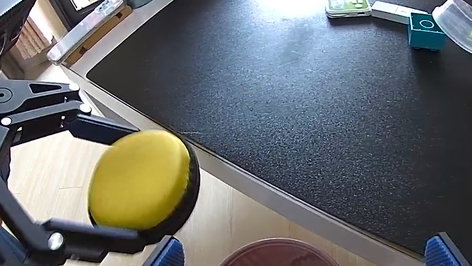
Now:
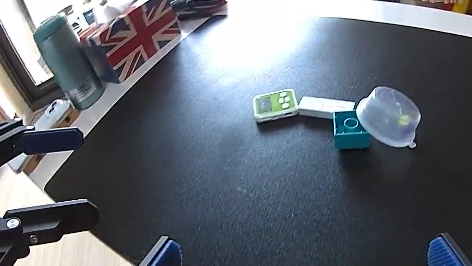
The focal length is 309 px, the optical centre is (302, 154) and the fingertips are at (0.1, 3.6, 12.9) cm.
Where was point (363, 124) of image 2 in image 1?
[439, 25]
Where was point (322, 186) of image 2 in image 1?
[395, 76]
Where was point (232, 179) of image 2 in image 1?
[301, 61]
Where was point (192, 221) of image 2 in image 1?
[254, 96]
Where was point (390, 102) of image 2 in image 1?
[465, 11]
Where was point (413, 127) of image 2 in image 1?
out of view
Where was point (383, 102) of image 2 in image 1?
[459, 9]
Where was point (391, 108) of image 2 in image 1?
[467, 17]
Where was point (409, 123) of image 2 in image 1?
out of view
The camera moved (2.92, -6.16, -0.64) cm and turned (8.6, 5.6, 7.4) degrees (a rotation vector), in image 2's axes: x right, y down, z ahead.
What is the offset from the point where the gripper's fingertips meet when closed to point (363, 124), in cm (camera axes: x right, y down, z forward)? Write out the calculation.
In image 1: (439, 25)
Lens distortion: too large to triangulate
Estimated depth ≈ 26.4 cm
Right of the camera = (x − centre x) × depth / focal length = (363 − 302) × 26.4 / 309 = 5.2 cm
Down from the camera = (y − centre y) × depth / focal length = (124 − 154) × 26.4 / 309 = -2.6 cm
From the fingertips = (right, down, depth) − fingertips = (5.2, -2.6, 26.4) − (0.1, 3.6, 12.9) = (5.1, -6.2, 13.5) cm
Between the fingers? no
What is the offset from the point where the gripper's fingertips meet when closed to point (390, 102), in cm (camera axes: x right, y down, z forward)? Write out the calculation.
In image 1: (465, 11)
Lens distortion: too large to triangulate
Estimated depth ≈ 26.1 cm
Right of the camera ≈ 7.7 cm
Down from the camera ≈ -4.6 cm
From the fingertips = (right, down, depth) − fingertips = (7.7, -4.6, 26.1) − (0.1, 3.6, 12.9) = (7.6, -8.2, 13.2) cm
Between the fingers? no
